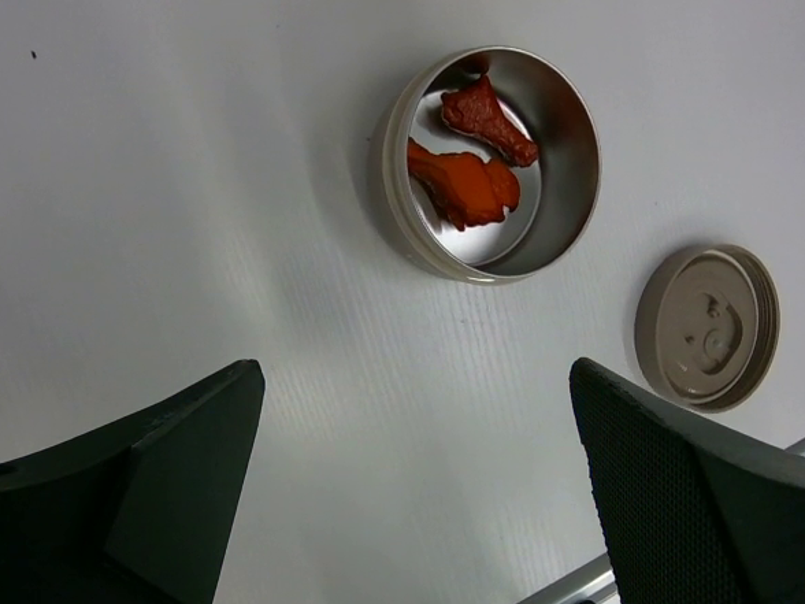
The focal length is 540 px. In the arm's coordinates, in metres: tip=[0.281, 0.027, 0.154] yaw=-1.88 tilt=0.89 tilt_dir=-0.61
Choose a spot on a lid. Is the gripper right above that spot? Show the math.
Lid: at (707, 321)
Spot straight below the gripper: (324, 332)
Gap right in the image: about 0.272 m
Gap up in the image: about -0.001 m
Image right, in the arm's axes = (cos(yaw), sin(yaw)) = (cos(-1.88), sin(-1.88)) = (-0.304, -0.953)
Image up, in the arm's axes = (-sin(yaw), cos(yaw)) = (0.953, -0.304)
Move = gap right * image right + gap up * image up = 0.272 * (-0.304, -0.953) + (-0.001) * (0.953, -0.304) = (-0.084, -0.259) m
Target = tip + move = (0.281, 0.027) + (-0.084, -0.259) = (0.197, -0.232) m
Length of the move = sqrt((-0.084)^2 + (-0.259)^2) = 0.272 m
Lined up (within 0.02 m)? 0.272 >= 0.02, so no
